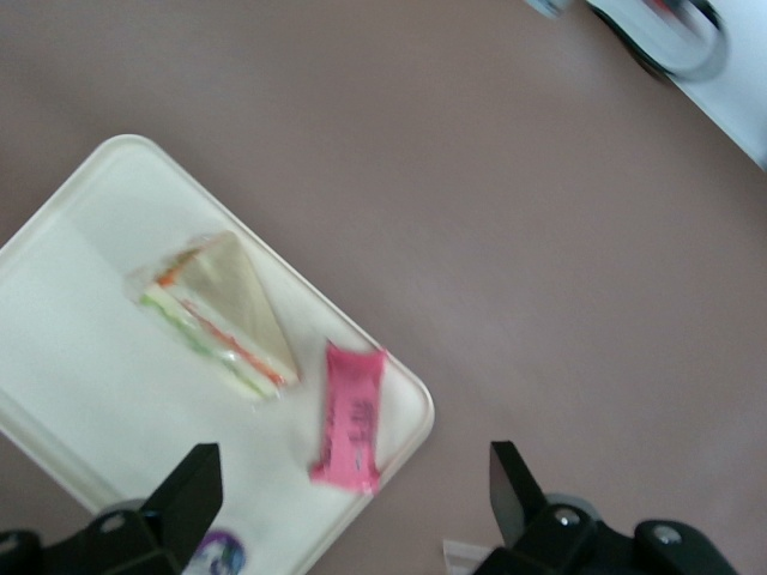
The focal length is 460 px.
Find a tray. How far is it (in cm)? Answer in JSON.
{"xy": [108, 401], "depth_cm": 40.4}
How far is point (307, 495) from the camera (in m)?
0.407
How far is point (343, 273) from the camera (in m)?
0.421
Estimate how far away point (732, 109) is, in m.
0.442
